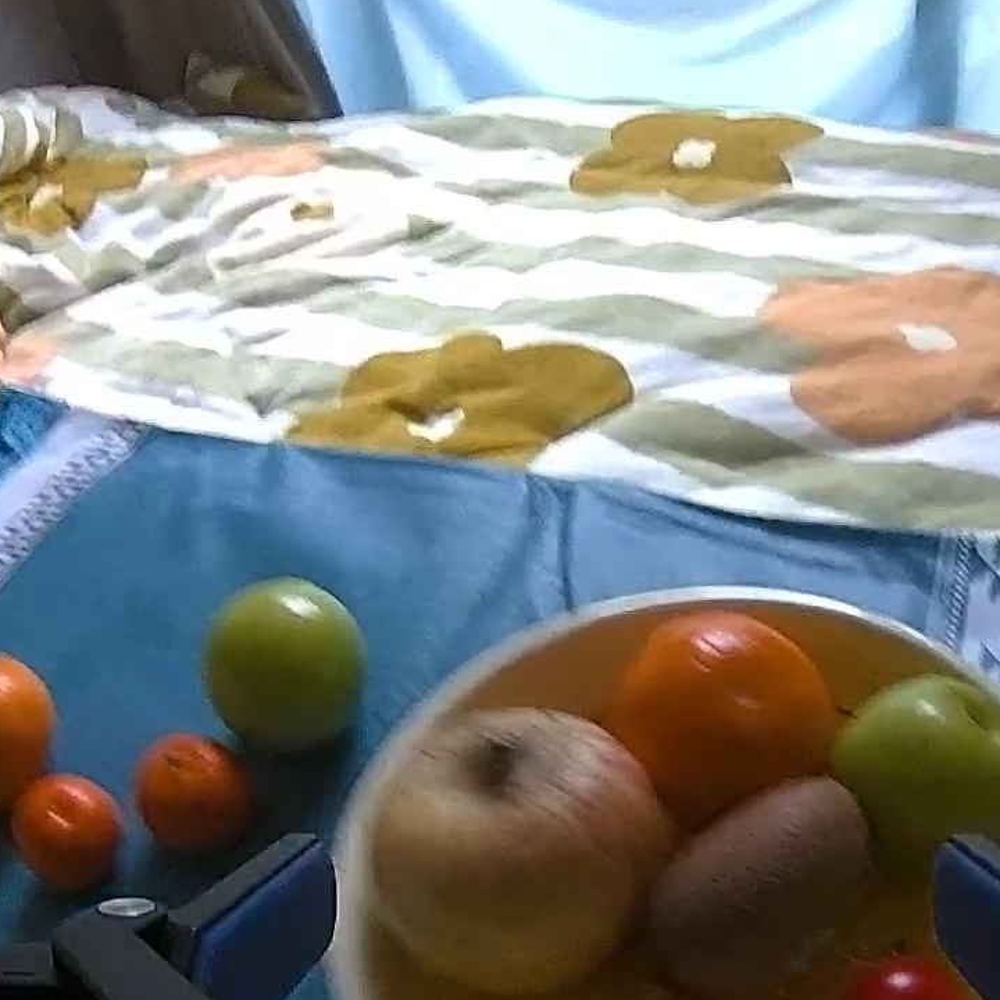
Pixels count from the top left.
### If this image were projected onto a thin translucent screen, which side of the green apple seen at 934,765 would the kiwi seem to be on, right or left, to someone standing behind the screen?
right

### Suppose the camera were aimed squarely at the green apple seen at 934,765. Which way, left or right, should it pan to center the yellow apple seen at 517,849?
left

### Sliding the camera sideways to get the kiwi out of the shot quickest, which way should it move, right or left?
left

